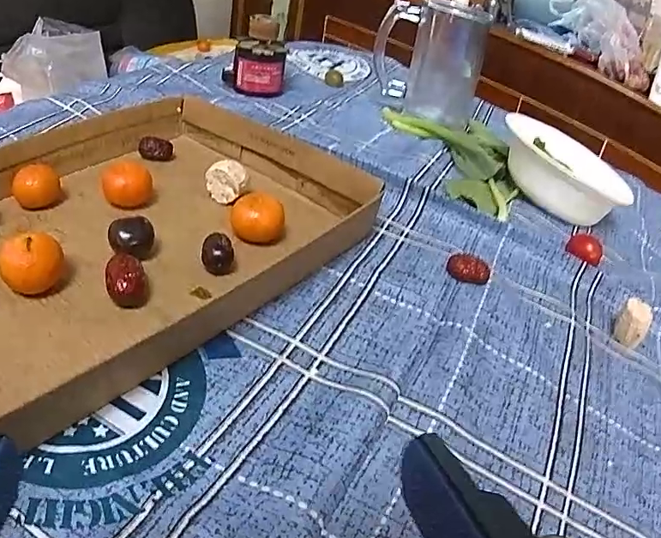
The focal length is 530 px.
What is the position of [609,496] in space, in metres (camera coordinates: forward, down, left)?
(0.236, 0.115, -0.157)

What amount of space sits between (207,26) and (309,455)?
5.656 ft

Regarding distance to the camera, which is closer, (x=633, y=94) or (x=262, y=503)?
(x=262, y=503)

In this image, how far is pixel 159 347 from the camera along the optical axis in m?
0.217

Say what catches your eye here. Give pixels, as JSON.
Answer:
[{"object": "tray", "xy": [303, 231]}]

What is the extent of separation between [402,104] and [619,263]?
1.077ft

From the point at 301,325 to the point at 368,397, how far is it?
57 millimetres

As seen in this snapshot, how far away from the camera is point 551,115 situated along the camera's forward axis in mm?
989

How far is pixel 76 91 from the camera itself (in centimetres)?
47.2

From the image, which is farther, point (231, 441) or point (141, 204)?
point (141, 204)

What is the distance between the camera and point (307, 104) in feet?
1.871

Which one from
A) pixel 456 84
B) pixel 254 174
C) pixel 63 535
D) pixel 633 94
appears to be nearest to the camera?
pixel 63 535

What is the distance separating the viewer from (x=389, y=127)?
566 millimetres

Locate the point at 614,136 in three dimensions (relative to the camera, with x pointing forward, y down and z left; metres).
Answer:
(0.925, -0.259, -0.582)

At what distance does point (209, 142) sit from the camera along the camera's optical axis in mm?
430

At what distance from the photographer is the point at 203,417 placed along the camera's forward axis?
22.2 centimetres

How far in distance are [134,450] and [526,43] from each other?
3.454ft

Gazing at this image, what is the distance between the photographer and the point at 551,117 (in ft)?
3.251
